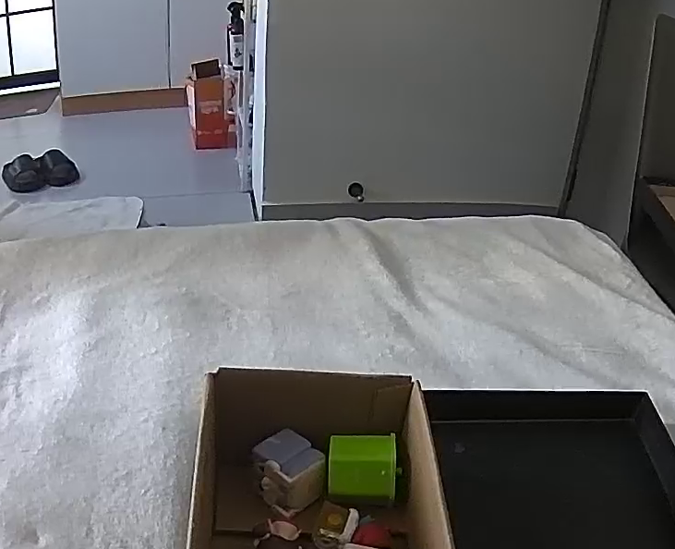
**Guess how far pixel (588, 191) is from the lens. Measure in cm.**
Roughly 184.1 centimetres from the viewpoint.

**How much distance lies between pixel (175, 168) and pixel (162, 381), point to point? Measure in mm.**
It comes to 1696 millimetres.

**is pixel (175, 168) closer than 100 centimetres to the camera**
No.

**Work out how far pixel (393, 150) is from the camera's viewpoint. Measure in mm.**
Around 1803 millimetres.

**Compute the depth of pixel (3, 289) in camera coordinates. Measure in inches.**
Around 29.0 inches.

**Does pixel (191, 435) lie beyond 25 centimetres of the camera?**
Yes.

